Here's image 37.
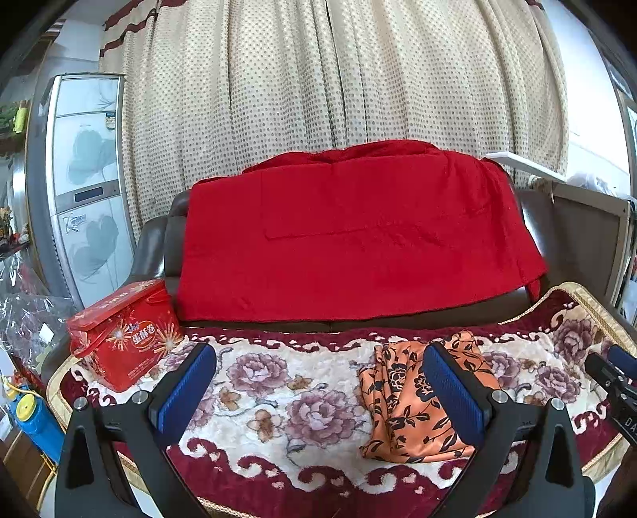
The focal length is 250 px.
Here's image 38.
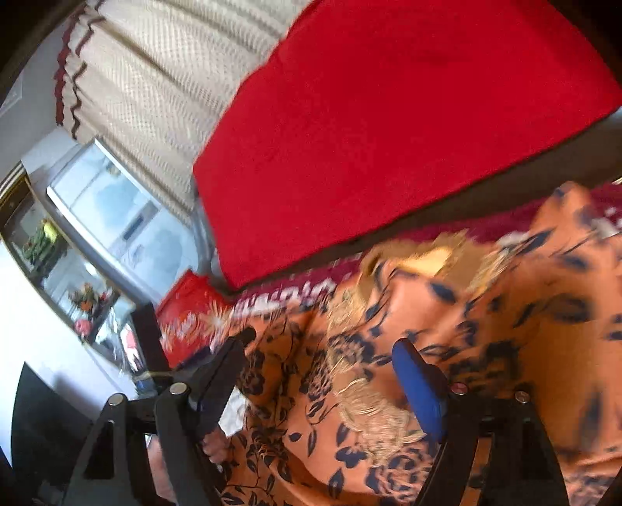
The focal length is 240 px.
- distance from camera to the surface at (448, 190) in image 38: 27 centimeters
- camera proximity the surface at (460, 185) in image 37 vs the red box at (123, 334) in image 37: the red box at (123, 334) in image 37
